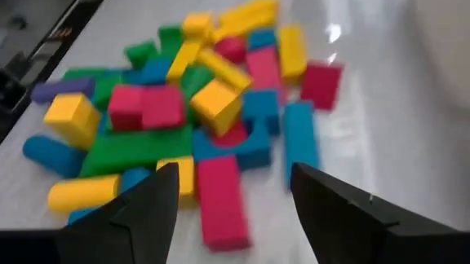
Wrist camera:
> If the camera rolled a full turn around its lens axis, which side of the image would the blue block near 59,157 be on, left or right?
left
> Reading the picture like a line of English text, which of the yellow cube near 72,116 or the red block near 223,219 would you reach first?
the yellow cube
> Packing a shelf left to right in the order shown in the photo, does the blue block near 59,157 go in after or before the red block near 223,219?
before
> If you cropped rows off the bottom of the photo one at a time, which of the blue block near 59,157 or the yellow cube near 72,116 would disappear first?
the blue block
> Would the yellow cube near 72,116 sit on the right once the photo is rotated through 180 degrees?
yes
